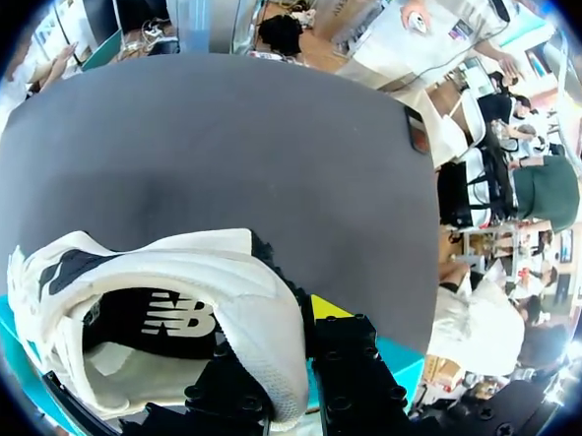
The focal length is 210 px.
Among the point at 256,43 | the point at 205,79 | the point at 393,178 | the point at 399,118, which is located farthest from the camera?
the point at 256,43

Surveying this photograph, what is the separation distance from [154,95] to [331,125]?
39.1cm

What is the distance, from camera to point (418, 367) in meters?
0.27

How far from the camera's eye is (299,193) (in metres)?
0.38

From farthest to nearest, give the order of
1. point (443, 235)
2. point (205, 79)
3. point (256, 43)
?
1. point (443, 235)
2. point (256, 43)
3. point (205, 79)

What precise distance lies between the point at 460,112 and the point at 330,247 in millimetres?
2210

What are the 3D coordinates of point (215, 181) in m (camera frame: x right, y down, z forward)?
(-0.129, -0.061, 0.334)

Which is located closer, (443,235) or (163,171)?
(163,171)

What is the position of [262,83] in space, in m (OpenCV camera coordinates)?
(-0.064, -0.291, 0.379)

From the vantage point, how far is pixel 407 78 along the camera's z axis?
632mm

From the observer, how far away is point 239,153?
1.152 feet

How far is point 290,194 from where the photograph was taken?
37.2cm

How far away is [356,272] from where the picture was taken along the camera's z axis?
15.63 inches

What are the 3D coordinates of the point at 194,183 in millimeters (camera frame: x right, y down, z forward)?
(-163, -58, 323)

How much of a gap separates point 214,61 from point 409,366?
2.427ft

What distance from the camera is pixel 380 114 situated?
0.47m

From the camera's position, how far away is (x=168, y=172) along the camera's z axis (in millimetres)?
310

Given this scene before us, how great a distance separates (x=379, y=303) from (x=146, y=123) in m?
0.61

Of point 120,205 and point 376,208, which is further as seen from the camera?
point 376,208

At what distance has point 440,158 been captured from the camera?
895 millimetres

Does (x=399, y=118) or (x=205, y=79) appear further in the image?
(x=399, y=118)

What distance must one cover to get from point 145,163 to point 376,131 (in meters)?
0.51

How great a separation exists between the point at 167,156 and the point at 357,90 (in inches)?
18.97
